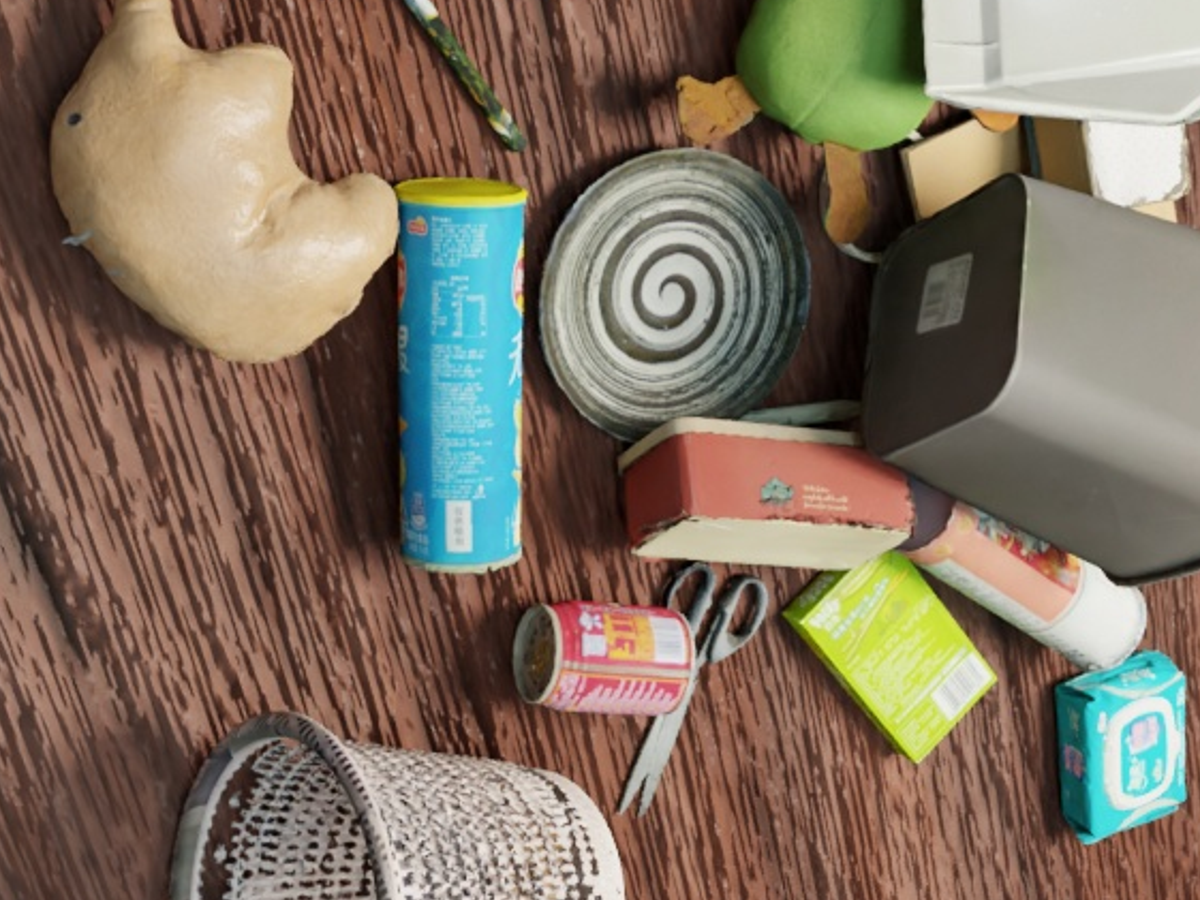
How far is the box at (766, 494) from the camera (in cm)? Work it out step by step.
Edges: (621, 486), (913, 505)
Real span across the view: about 17.7 cm
Apparent span = sqrt((913 - 621)^2 + (505 - 486)^2) = 293 px
Focal length: about 1960 px
Distance from the camera = focal length * real span / apparent span = 1960 * 17.7 / 293 = 118.4 cm
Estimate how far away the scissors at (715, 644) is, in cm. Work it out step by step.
Edges: (697, 562), (640, 816)
Real span across the view: about 16.7 cm
Apparent span = sqrt((697 - 640)^2 + (816 - 562)^2) = 260 px
Distance from the camera = focal length * real span / apparent span = 1960 * 16.7 / 260 = 125.9 cm
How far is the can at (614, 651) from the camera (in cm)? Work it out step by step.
Edges: (512, 653), (694, 665)
Real span across the view: about 11.1 cm
Apparent span = sqrt((694 - 512)^2 + (665 - 653)^2) = 182 px
Distance from the camera = focal length * real span / apparent span = 1960 * 11.1 / 182 = 119.5 cm
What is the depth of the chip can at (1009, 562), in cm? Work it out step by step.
Edges: (907, 489), (1148, 621)
Real span across the view: about 18.4 cm
Apparent span = sqrt((1148 - 907)^2 + (621 - 489)^2) = 275 px
Distance from the camera = focal length * real span / apparent span = 1960 * 18.4 / 275 = 131.1 cm
